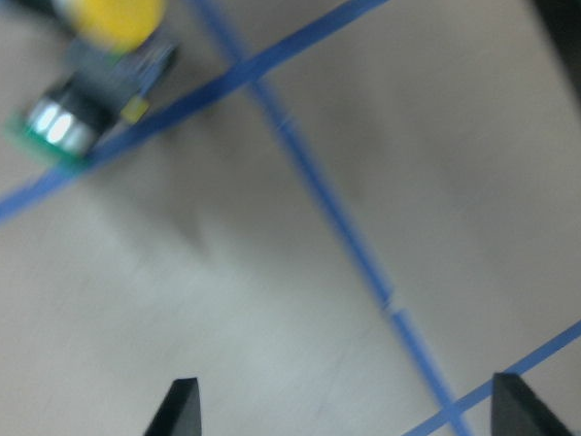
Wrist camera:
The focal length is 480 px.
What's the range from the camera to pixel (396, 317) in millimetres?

That's 276 millimeters.

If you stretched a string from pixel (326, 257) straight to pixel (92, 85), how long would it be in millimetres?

It's about 144 millimeters.

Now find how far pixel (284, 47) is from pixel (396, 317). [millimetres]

That's roughly 161 millimeters.

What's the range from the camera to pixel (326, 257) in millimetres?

The camera is 263 millimeters from pixel (326, 257).

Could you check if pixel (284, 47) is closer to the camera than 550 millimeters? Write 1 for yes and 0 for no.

1

